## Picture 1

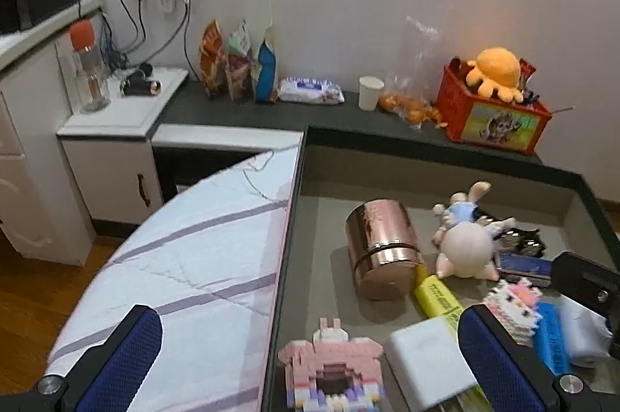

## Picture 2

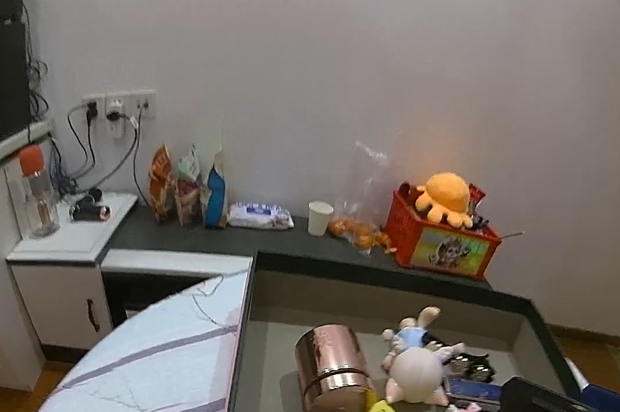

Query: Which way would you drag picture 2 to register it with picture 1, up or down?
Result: Up
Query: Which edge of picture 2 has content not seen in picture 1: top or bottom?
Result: Top
